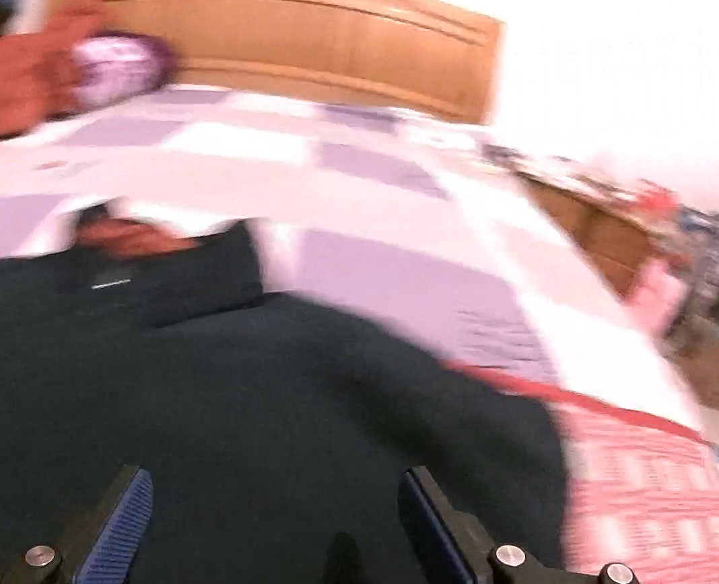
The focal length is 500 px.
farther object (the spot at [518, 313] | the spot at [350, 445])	spot at [518, 313]
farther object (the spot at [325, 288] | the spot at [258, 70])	spot at [258, 70]
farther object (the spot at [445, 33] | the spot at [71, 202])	spot at [445, 33]
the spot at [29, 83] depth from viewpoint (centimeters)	82.7
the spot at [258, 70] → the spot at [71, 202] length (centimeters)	154.1
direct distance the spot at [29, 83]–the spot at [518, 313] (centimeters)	114.6
